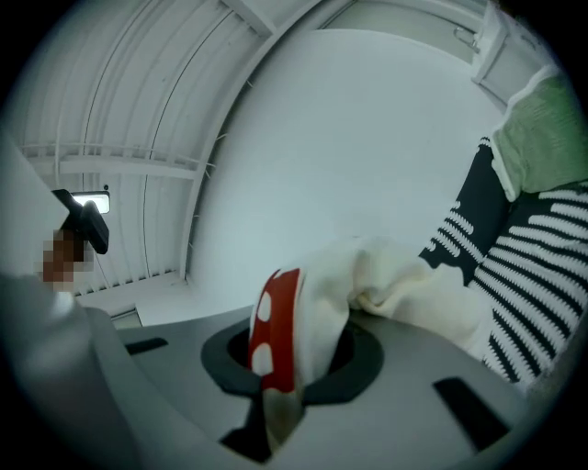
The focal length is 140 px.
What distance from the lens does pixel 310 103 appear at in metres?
0.618

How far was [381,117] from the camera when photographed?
1.548 ft
